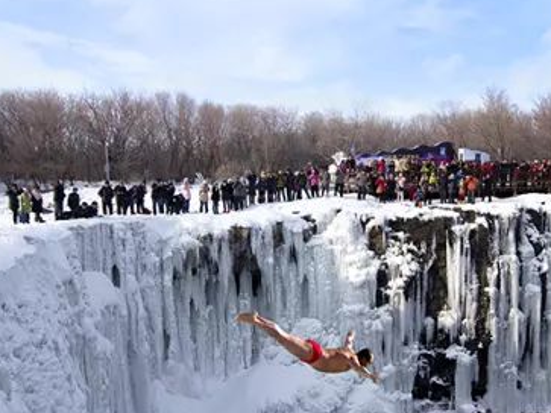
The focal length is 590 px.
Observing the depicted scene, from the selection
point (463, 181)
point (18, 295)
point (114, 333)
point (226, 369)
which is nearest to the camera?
point (18, 295)

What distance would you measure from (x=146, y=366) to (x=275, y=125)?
33.7 metres

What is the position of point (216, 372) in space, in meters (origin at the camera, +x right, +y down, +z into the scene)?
(-1.48, 4.18, 14.92)

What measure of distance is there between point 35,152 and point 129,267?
21.7 meters

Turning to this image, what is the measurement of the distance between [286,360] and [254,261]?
2708 millimetres

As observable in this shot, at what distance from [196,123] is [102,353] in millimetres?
29971

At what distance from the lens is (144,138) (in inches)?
1450

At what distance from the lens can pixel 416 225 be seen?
15.8 metres

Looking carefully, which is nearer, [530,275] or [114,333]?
[114,333]

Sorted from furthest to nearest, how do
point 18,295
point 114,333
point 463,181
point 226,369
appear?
point 463,181, point 226,369, point 114,333, point 18,295

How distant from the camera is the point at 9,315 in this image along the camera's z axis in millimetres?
7449

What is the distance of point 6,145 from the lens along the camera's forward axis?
1379 inches

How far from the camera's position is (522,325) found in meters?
15.7

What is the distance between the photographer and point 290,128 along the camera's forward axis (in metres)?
44.9

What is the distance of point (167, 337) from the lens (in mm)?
14378

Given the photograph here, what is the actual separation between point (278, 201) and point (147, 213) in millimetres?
4731

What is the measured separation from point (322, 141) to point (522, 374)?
29779mm

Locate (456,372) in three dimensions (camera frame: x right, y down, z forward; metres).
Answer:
(4.94, 4.55, 15.57)

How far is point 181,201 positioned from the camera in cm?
1768

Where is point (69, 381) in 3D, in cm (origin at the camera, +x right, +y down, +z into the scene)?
(-283, 244, 845)

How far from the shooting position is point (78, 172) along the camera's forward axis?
114 feet

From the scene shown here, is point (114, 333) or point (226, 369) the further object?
point (226, 369)

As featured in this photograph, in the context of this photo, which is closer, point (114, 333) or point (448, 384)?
point (114, 333)
